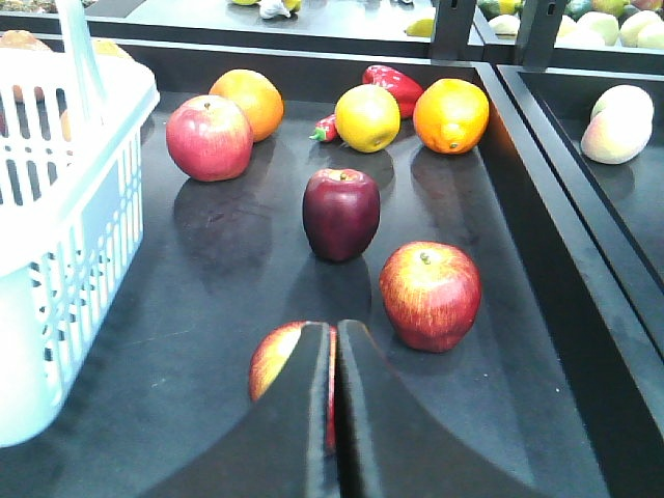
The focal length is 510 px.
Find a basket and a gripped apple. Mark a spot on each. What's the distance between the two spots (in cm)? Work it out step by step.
Basket: at (70, 189), depth ≈ 26.7 cm
Gripped apple: at (430, 284), depth ≈ 36.5 cm
Difference in the image plane ≈ 21.4 cm
Depth difference = 36.5 - 26.7 = 9.8 cm
Distance = √(difference in the image plane² + depth difference²) = √(21.4² + 9.8²) = 23.5 cm
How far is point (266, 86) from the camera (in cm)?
65.6
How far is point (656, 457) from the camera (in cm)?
28.3
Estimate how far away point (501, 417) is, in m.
0.365
